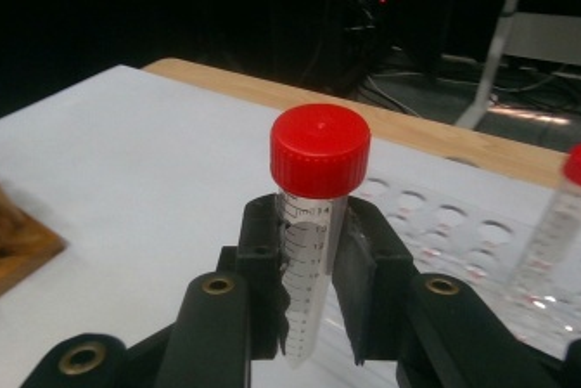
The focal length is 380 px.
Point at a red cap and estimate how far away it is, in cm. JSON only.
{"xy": [320, 134], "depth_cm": 6.4}
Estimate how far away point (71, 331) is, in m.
0.26
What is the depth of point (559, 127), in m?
1.46
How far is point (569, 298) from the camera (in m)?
0.17
